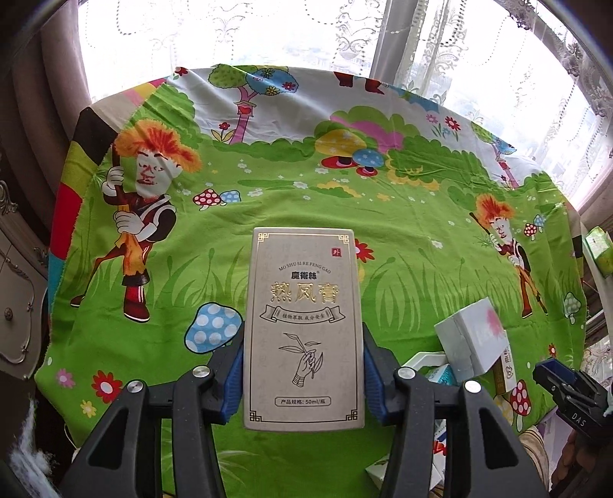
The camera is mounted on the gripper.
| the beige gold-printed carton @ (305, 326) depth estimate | 4 in |
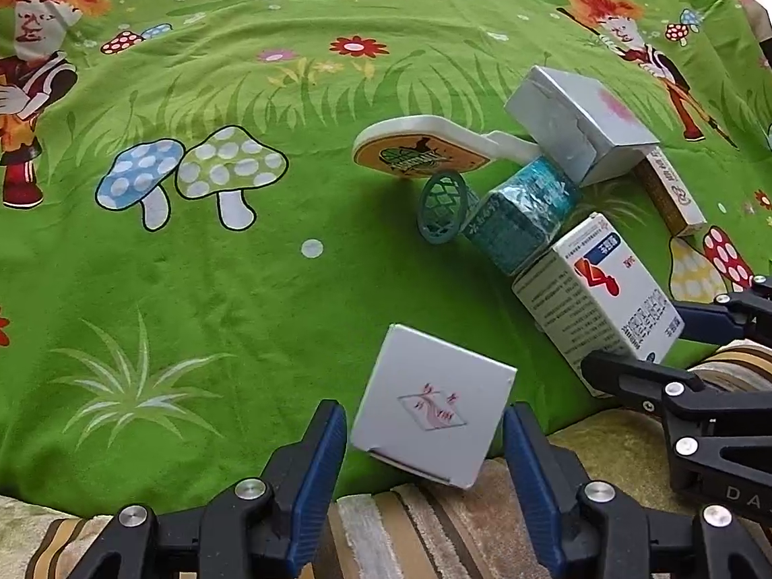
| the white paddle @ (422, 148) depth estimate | 6 in |
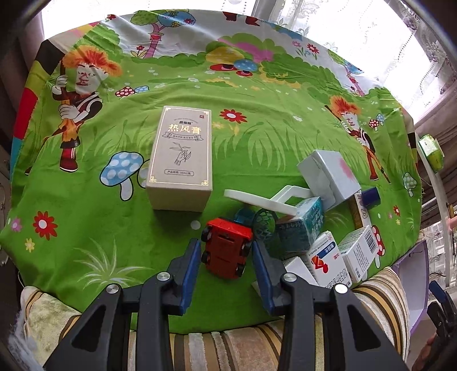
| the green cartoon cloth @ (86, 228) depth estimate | 5 in |
